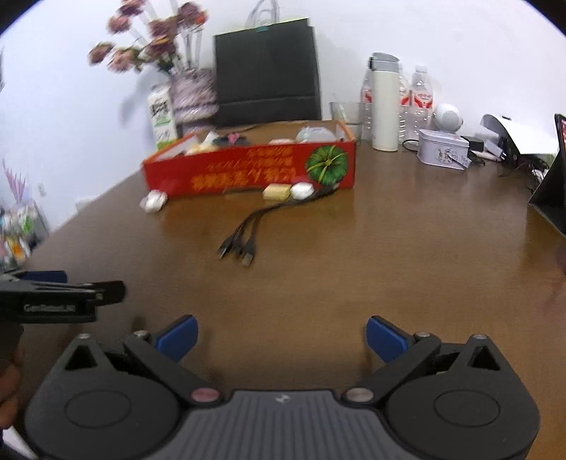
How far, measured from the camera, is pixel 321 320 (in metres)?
0.179

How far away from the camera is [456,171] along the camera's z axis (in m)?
0.416

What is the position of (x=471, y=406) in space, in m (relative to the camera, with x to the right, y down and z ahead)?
(0.044, 0.036, 0.042)

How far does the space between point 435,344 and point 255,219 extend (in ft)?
0.829

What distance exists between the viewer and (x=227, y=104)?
56.2cm

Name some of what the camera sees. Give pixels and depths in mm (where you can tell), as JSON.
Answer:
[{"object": "red cardboard box", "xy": [248, 170], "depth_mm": 350}, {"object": "black multi-plug cable", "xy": [250, 246]}, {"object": "black paper bag", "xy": [265, 88], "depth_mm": 528}, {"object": "white flask", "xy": [384, 106], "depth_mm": 469}, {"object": "tin", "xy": [442, 150], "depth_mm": 422}, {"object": "tablet", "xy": [552, 188]}]

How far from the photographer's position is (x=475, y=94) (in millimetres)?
472

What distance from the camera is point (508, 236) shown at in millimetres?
238

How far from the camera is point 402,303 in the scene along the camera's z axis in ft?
0.599

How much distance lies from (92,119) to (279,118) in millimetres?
808

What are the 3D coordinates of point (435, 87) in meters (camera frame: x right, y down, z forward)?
(0.393, -0.436, 0.503)

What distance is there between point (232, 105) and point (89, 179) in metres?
0.834

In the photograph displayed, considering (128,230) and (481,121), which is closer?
(128,230)

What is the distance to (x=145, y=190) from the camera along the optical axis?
0.452m

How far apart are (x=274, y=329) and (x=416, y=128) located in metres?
0.640

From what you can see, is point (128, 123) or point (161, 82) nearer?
point (161, 82)

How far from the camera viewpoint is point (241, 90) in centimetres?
53.8

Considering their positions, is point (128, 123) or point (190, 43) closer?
point (190, 43)
